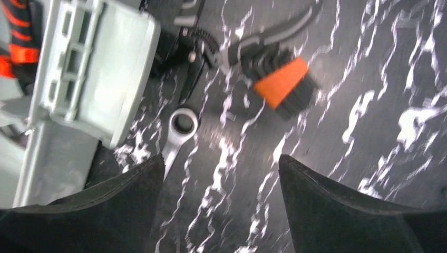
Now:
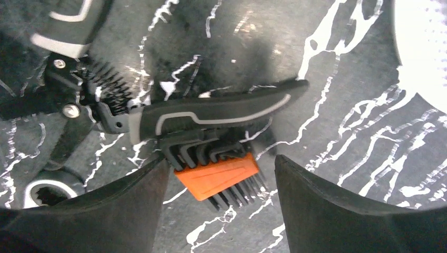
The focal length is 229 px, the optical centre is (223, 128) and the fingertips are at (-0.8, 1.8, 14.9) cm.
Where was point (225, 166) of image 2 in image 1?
[284, 69]
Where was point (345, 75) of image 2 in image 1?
out of view
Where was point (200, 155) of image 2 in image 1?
[266, 64]
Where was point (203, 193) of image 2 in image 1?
[275, 98]
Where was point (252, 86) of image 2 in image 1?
[288, 16]
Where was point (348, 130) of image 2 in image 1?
[367, 29]
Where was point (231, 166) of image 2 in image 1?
[288, 68]
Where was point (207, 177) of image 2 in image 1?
[275, 82]
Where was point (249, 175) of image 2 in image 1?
[302, 74]
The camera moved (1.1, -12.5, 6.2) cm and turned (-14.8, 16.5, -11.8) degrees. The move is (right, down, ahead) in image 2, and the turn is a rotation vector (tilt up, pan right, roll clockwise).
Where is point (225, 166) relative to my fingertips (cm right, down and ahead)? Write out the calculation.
In image 1: (284, 69)
Lens distortion: small
Without the rotation = (284, 69) rotated by (14.8, -16.5, 11.8) degrees = (237, 12)
Parallax in y = 12 − 166 = -154 px
Pixels from centre = 12 − 128 = -116 px
Depth = (focal length × move down − pixels from centre × move ahead) / parallax = (229 × (-12.5) − (-116) × 6.2) / (-154) = (-2862.5 − (-719.2)) / (-154) = -2143.3 / (-154) = 13.9 cm
Right of the camera = (x − centre x) × depth / focal length = (225 − 223) × 13.9 / 229 = 0.1 cm
Down from the camera = (y − centre y) × depth / focal length = (166 − 128) × 13.9 / 229 = 2.3 cm
Offset = (right, down, depth) − fingertips = (0.1, 2.3, 13.9) − (-0.8, 1.8, 14.9) = (0.9, 0.5, -1.0) cm
Would the fingertips close on that exact spot? yes
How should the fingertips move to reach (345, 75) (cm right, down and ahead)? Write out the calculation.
In image 1: out of view, so can't triangulate
Depth ≈ 13.1 cm
Right of the camera = (x − centre x) × depth / focal length = (345 − 223) × 13.1 / 229 = 7.0 cm
Down from the camera = (y − centre y) × depth / focal length = (75 − 128) × 13.1 / 229 = -3.0 cm
Offset = (right, down, depth) − fingertips = (7.0, -3.0, 13.1) − (-0.8, 1.8, 14.9) = (7.8, -4.8, -1.8) cm
Would the fingertips close on that exact spot? no
